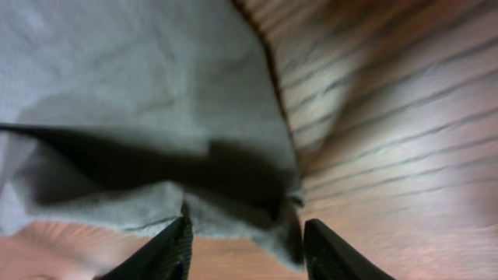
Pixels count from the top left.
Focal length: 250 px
<question>Left or right: which way must the jaws travel to line up with the grey cloth at pixel (x=145, y=142)?</question>
<answer>left</answer>
<question>How far ahead of your fingertips is the grey cloth at pixel (x=145, y=142), counting only the way the gripper faces?</question>
<answer>about 0.8 in</answer>
